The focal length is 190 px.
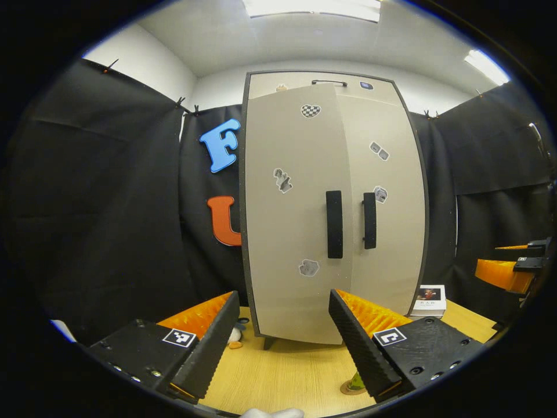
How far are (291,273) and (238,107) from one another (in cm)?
112.0

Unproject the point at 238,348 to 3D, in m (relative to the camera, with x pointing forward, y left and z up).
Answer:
(0.469, 0.149, -0.557)

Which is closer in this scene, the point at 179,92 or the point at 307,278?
the point at 307,278

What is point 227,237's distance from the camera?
1.01 meters

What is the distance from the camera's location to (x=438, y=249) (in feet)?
2.26

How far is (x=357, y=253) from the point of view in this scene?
14.98 inches

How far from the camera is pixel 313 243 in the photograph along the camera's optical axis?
1.223 feet

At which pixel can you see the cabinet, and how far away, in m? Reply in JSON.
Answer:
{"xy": [333, 203], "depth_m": 0.345}

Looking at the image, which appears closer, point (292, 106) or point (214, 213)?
point (292, 106)

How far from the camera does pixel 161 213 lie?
0.82 m

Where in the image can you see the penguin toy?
(234, 335)

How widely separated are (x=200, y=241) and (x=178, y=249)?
0.463 ft

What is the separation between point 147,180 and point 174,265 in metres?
0.53

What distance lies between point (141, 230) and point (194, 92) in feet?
5.10

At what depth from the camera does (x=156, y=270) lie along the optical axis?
73.9 centimetres

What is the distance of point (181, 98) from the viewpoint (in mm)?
853

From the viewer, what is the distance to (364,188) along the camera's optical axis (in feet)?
1.25

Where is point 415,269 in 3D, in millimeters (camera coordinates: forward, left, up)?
(380, -374, -188)

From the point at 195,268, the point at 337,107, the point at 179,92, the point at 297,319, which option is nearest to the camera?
the point at 337,107

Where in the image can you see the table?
[291,371]
